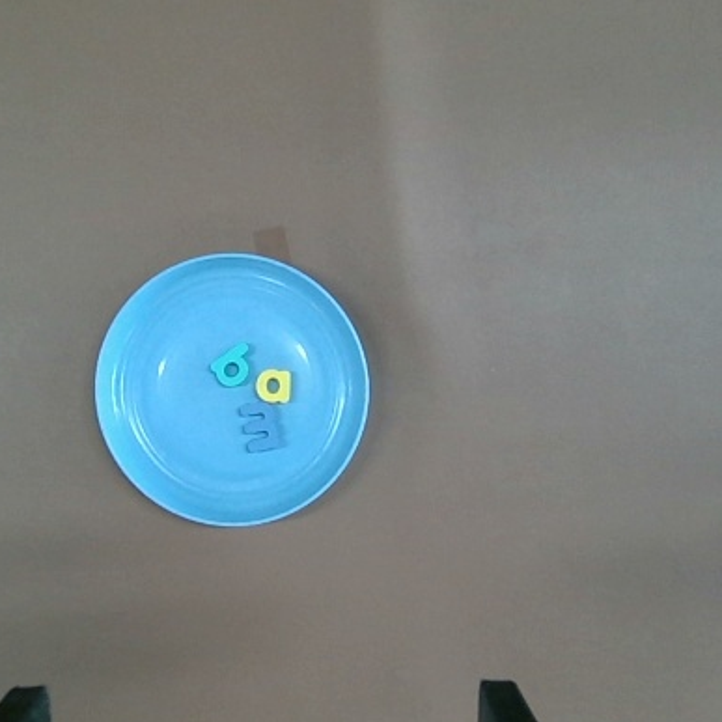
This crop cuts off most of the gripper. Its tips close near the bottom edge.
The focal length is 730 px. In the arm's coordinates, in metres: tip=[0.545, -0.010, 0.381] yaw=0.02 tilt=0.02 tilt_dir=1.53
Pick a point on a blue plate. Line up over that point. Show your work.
Blue plate: pixel (206, 461)
Going straight down, the gripper lands at: (300, 474)
Offset right in the image: about -0.070 m
Offset up in the image: about 0.011 m
Image right, in the arm's axes = (cos(yaw), sin(yaw)) = (cos(0.02), sin(0.02)) = (1.000, 0.020)
Image up, in the arm's axes = (-sin(yaw), cos(yaw)) = (-0.020, 1.000)
Move = offset right * image right + offset up * image up = -0.070 * (1.000, 0.020) + 0.011 * (-0.020, 1.000) = (-0.070, 0.010) m
Goal = tip + move = (0.545, -0.010) + (-0.070, 0.010) = (0.475, 0.000) m
Length of the move = sqrt((-0.070)^2 + 0.010^2) = 0.071 m
Already lined up (within 0.02 m)? 0.071 >= 0.02, so no
